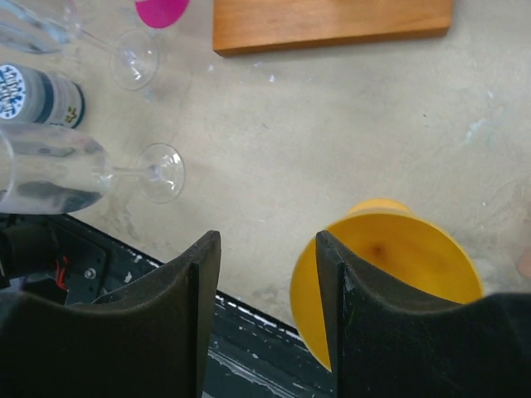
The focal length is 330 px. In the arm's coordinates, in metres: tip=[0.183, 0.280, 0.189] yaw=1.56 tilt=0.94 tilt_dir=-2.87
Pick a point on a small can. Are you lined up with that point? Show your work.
Small can: pixel (37, 94)
Where the gripper would land, going straight down: (333, 219)
Gap right in the picture: about -0.308 m
Gap up in the picture: about 0.134 m
Picture right, in the arm's axes = (cos(yaw), sin(yaw)) = (cos(1.56), sin(1.56)) = (0.011, 1.000)
Picture up, in the arm's axes = (-sin(yaw), cos(yaw)) = (-1.000, 0.011)
Move = gap right * picture right + gap up * picture up = -0.308 * (0.011, 1.000) + 0.134 * (-1.000, 0.011) = (-0.137, -0.307) m
Target = tip + move = (0.183, 0.280) + (-0.137, -0.307) = (0.046, -0.027) m
Length of the move = sqrt((-0.137)^2 + (-0.307)^2) = 0.336 m
Lined up (within 0.02 m)? 0.336 >= 0.02, so no
